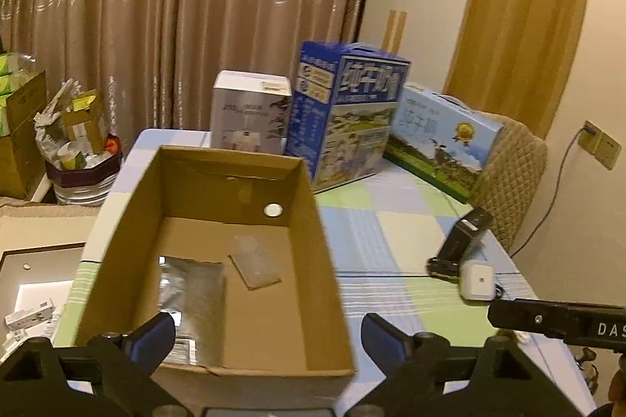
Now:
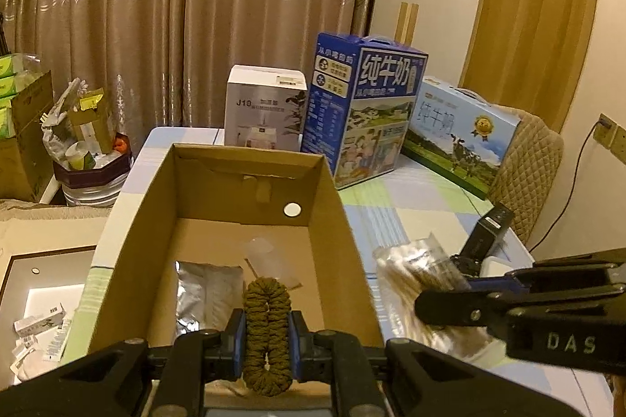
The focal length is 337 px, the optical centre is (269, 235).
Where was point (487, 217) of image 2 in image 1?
[463, 219]
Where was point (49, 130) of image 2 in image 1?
[42, 129]
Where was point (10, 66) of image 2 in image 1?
[6, 65]
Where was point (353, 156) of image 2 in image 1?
[334, 160]
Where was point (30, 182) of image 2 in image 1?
[23, 180]
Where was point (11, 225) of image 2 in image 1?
[3, 222]
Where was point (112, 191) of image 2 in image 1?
[102, 191]
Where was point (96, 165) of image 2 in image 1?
[87, 165]
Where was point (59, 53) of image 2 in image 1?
[54, 53]
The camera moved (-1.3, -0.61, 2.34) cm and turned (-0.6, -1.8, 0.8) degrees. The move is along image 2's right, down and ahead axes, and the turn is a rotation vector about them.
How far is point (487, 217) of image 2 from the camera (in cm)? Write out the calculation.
Same point in image 1: (463, 219)
Lens distortion: too large to triangulate
Depth: about 48.2 cm
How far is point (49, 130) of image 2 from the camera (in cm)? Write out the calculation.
Same point in image 1: (42, 129)
Lens distortion: too large to triangulate
Depth: about 89.9 cm
